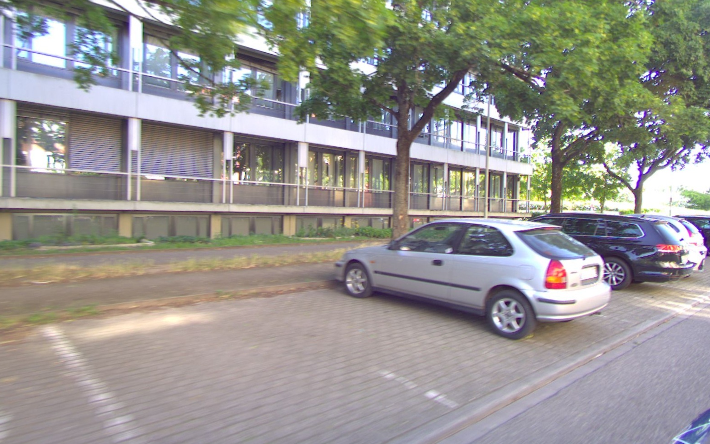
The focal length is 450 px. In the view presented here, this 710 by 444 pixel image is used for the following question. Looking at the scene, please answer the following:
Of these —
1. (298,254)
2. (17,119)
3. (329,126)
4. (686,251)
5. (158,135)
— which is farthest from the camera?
(329,126)

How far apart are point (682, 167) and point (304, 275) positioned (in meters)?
32.7

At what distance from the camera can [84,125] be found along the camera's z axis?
50.9 ft

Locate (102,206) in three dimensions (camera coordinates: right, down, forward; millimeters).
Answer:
(-8646, -520, 14931)

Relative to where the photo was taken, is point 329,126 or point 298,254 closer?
point 298,254

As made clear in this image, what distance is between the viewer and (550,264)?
5.29 metres

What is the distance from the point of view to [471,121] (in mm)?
32760

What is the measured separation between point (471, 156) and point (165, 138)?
65.7ft

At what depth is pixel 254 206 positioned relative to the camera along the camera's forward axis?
19054mm

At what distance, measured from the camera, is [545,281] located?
17.3 ft

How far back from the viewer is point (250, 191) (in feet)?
66.8

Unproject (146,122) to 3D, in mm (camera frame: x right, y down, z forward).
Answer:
(-8101, -3739, 17004)

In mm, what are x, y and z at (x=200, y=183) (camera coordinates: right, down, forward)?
(-6572, -1552, 18713)

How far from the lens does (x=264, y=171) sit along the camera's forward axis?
23.1 metres

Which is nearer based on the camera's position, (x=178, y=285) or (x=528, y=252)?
(x=528, y=252)

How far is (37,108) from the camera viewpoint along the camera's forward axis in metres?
14.5

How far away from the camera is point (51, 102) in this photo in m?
13.8

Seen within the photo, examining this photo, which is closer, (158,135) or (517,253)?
(517,253)

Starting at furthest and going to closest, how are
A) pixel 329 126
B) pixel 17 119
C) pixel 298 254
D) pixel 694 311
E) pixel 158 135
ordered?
pixel 329 126 > pixel 158 135 > pixel 17 119 > pixel 298 254 > pixel 694 311

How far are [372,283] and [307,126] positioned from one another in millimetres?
14951

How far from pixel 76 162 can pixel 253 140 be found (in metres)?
7.41

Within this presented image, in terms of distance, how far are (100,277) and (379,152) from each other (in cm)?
2012

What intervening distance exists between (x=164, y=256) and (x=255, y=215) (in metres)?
10.2
